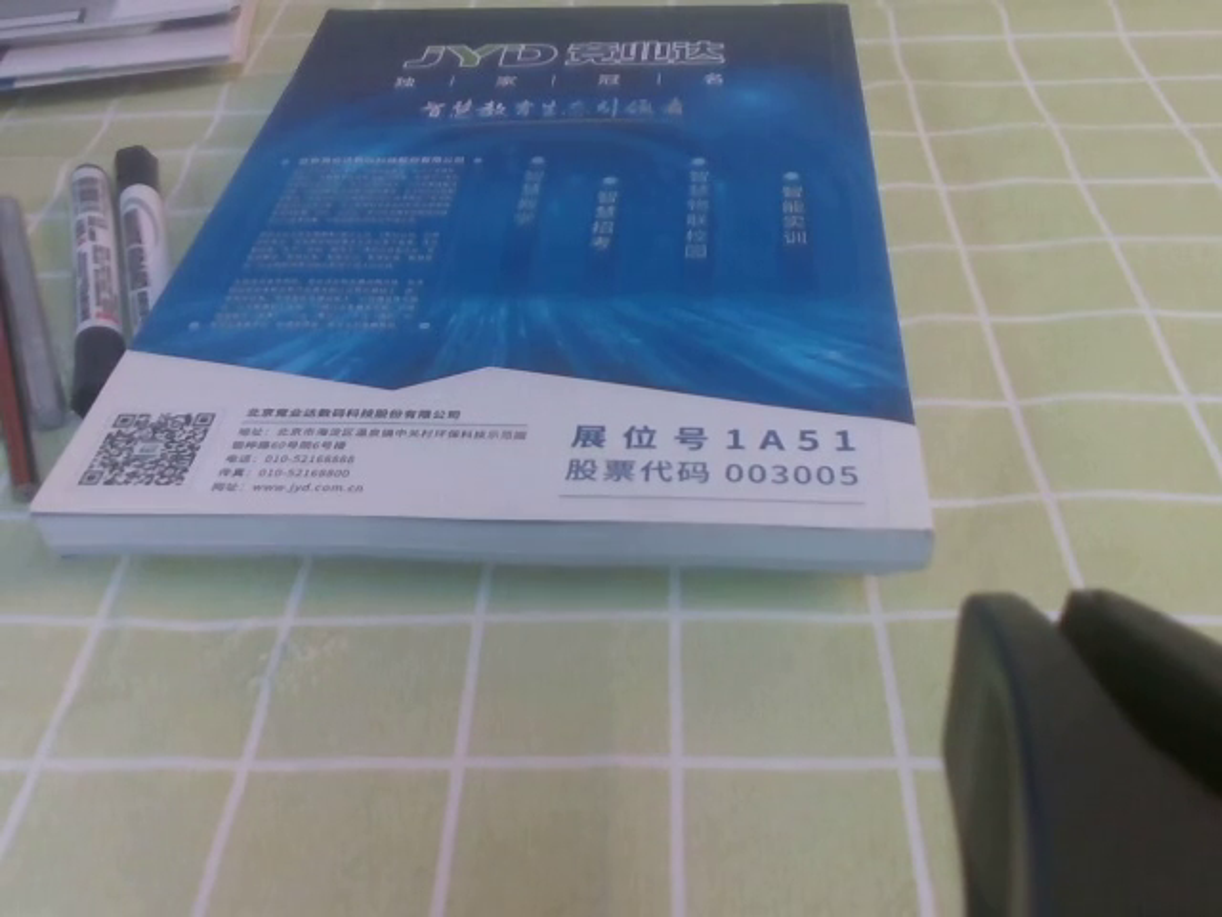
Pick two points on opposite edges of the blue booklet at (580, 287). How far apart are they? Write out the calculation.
True span ≈ 20.5 cm
Opposite edges: (168, 287), (890, 287)
Span in pixels = 890 − 168 = 722 px
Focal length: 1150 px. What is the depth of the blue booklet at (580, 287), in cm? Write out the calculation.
Depth = focal length × true span ÷ span in pixels = 1150 × 20.5 ÷ 722 = 32.7 cm
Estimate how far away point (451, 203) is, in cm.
36.0
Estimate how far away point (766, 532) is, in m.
0.257
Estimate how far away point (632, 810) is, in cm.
23.8
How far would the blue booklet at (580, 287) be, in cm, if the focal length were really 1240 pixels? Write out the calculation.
Depth = focal length × true span ÷ span in pixels = 1240 × 20.5 ÷ 722 = 35.2 cm
